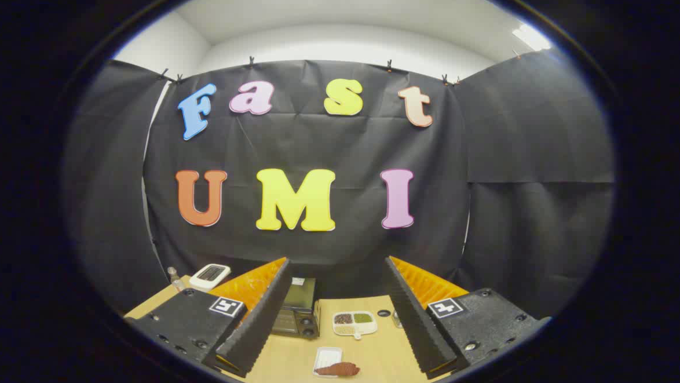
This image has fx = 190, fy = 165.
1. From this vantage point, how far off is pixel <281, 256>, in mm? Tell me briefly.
The distance between the lens and pixel <281, 256> is 766 millimetres.
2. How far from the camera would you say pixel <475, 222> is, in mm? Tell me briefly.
The distance between the lens and pixel <475, 222> is 752 millimetres.
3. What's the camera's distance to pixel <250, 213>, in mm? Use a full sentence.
Seen from the camera, pixel <250, 213> lies at a depth of 767 millimetres.
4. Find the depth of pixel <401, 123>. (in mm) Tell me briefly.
The image puts pixel <401, 123> at a depth of 830 millimetres.
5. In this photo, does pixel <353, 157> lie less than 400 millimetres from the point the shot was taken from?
No.
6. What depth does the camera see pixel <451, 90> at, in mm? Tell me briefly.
The image puts pixel <451, 90> at a depth of 840 millimetres.
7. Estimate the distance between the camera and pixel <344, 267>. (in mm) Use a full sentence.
In this image, the depth of pixel <344, 267> is roughly 784 millimetres.
